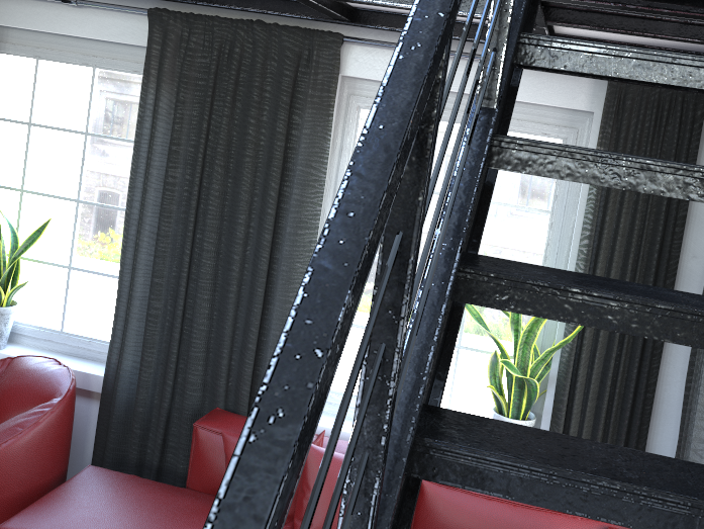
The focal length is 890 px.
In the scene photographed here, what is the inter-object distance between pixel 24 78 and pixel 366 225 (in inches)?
173

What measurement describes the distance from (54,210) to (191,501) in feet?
5.58

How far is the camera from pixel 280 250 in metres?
4.12

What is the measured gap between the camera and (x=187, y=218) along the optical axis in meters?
4.19

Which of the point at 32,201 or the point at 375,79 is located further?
the point at 32,201

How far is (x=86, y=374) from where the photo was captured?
4.46 metres

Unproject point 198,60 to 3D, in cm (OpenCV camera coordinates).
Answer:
(-70, -93, 406)

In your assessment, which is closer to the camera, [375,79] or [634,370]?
[634,370]

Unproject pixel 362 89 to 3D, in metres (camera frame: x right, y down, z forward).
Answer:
(0.05, -0.81, 4.12)

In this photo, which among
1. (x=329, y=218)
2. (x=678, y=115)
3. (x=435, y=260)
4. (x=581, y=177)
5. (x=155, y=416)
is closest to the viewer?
(x=329, y=218)

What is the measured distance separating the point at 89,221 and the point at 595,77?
3.49m

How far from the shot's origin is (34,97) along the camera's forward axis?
4.54m

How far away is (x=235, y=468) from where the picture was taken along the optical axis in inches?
20.0

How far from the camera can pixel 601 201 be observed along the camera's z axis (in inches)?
147

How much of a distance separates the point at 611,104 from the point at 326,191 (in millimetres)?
1372

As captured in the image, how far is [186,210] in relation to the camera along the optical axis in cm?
419

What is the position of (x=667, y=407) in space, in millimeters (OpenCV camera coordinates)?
(1350, 608, 3846)

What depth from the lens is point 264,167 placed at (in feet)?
13.3

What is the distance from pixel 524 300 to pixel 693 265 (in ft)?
9.29

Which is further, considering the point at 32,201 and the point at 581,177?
the point at 32,201

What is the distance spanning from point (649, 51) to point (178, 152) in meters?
2.99

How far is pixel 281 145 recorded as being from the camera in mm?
3983

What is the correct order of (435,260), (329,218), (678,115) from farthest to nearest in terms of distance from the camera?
(678,115)
(435,260)
(329,218)
